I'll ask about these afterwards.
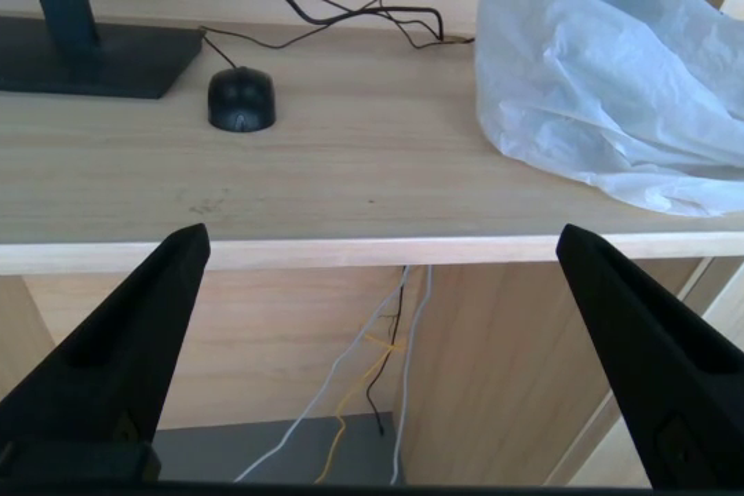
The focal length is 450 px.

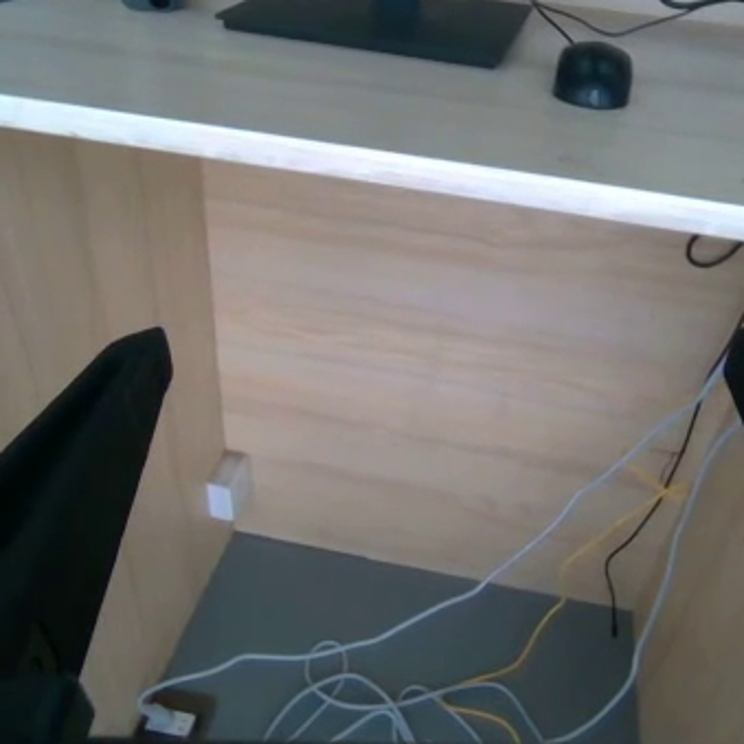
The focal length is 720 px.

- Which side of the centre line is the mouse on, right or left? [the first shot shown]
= left
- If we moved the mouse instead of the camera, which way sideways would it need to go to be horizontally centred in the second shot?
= left
